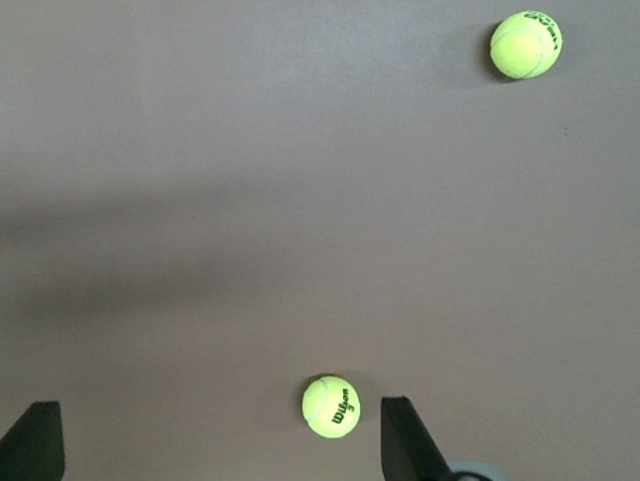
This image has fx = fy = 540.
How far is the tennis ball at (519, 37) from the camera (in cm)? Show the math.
Actual span ≈ 6.7 cm
Edge pixels: (503, 21), (549, 68)
Apparent span = sqrt((549 - 503)^2 + (68 - 21)^2) = 66 px
Distance = focal length * actual span / apparent span = 540 * 6.7 / 66 = 54.8 cm
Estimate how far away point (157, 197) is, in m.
0.632
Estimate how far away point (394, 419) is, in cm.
13.5
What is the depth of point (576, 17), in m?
0.583
